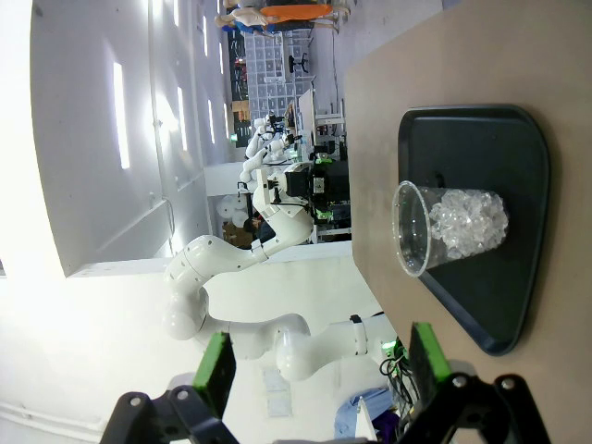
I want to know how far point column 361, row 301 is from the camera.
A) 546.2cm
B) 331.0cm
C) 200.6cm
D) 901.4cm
C
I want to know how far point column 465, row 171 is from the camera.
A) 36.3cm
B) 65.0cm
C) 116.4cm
A
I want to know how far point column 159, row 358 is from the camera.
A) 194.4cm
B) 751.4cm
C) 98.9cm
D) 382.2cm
A
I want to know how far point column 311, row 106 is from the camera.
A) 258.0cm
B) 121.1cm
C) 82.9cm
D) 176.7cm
A
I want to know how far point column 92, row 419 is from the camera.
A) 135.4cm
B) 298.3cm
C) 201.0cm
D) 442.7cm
C
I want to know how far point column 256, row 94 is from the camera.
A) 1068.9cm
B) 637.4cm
B
